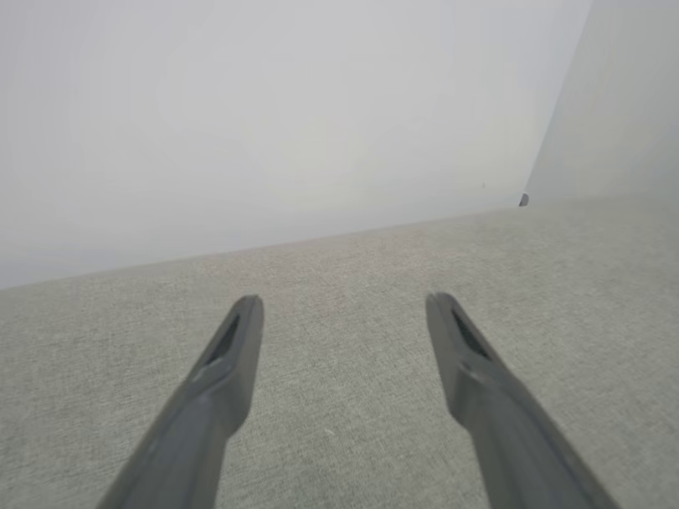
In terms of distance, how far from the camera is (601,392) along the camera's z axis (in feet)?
0.727

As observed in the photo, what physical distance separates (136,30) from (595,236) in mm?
449

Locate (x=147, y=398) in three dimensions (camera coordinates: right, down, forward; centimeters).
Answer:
(-9.8, 7.3, 20.9)

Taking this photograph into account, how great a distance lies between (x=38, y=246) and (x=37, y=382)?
9.70 inches

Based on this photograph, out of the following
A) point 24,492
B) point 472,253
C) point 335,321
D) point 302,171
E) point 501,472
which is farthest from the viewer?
point 302,171

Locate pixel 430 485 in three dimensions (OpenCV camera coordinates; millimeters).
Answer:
(39, 100, 178)

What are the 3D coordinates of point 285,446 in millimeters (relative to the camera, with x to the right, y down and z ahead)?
(-25, 89, 191)

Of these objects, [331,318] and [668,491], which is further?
[331,318]

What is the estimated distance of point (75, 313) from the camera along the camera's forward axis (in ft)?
0.857

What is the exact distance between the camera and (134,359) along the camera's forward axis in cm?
23.1

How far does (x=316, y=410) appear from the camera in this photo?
0.207 meters

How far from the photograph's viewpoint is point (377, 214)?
0.581 metres

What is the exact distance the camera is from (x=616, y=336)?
258 mm

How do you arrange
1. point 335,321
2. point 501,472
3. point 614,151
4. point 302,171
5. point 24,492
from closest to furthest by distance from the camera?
point 501,472 < point 24,492 < point 335,321 < point 302,171 < point 614,151

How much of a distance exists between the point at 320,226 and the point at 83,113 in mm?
288

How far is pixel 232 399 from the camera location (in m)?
0.080

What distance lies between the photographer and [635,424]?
206 mm

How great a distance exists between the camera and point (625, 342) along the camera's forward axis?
25.4cm

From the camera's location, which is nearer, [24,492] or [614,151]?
[24,492]

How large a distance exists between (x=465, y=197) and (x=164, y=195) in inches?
17.27

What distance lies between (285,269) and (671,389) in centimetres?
25.1

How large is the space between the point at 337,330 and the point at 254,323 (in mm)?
163
